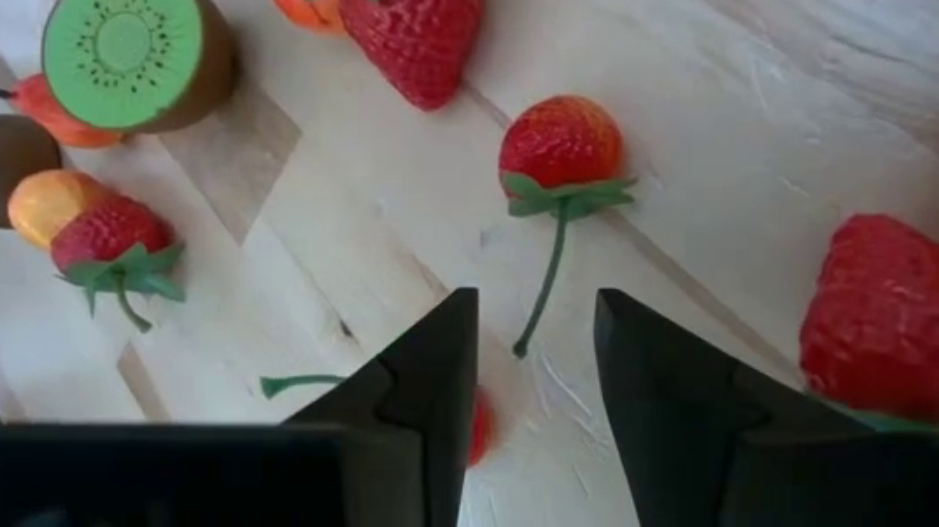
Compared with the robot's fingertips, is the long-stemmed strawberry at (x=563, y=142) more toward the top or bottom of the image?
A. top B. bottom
A
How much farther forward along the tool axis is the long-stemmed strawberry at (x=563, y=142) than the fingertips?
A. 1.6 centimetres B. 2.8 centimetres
A
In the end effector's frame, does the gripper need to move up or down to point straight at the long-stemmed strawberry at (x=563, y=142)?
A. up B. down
A
